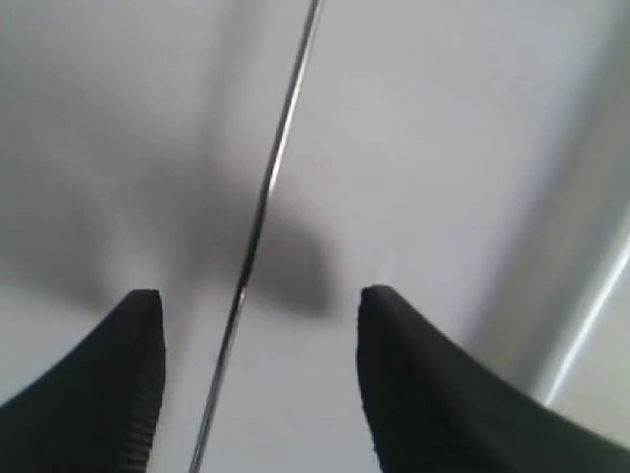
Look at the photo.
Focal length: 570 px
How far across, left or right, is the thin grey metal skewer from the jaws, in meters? Left 0.008 m
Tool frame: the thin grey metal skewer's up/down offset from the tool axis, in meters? Down 0.009 m
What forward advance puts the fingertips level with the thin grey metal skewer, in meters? Roughly 0.008 m
